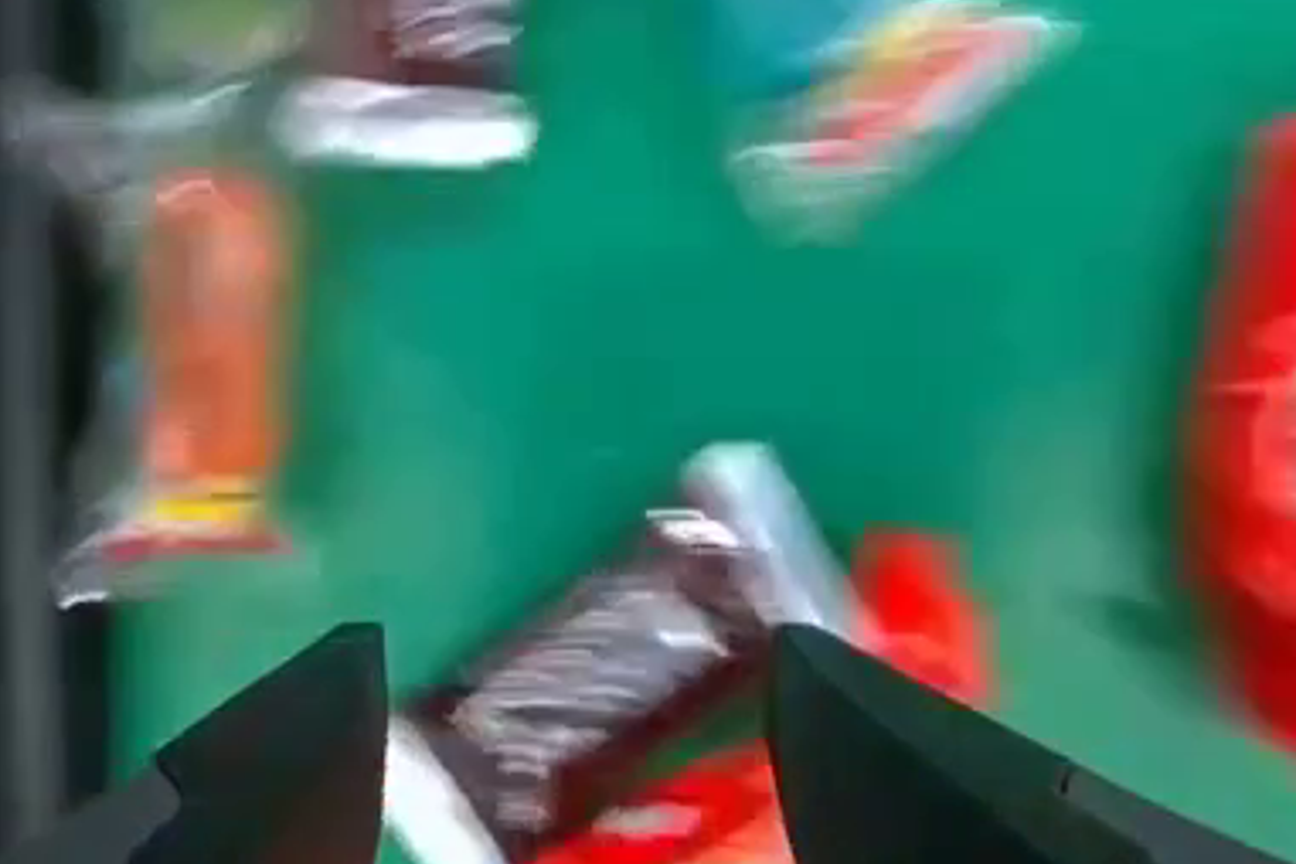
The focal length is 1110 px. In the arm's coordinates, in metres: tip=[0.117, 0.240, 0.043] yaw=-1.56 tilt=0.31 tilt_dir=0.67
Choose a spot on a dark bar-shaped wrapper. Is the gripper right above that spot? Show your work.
Dark bar-shaped wrapper: pixel (525, 739)
Where the gripper would land: (627, 596)
Offset right in the image: about -0.014 m
Offset up in the image: about -0.021 m
Image right, in the arm's axes = (cos(yaw), sin(yaw)) = (cos(-1.56), sin(-1.56)) = (0.011, -1.000)
Image up, in the arm's axes = (-sin(yaw), cos(yaw)) = (1.000, 0.011)
Move = offset right * image right + offset up * image up = -0.014 * (0.011, -1.000) + (-0.021) * (1.000, 0.011) = (-0.021, 0.014) m
Target = tip + move = (0.117, 0.240) + (-0.021, 0.014) = (0.096, 0.254) m
Distance to move = sqrt((-0.021)^2 + 0.014^2) = 0.025 m
Lined up (within 0.02 m)? 0.025 >= 0.02, so no
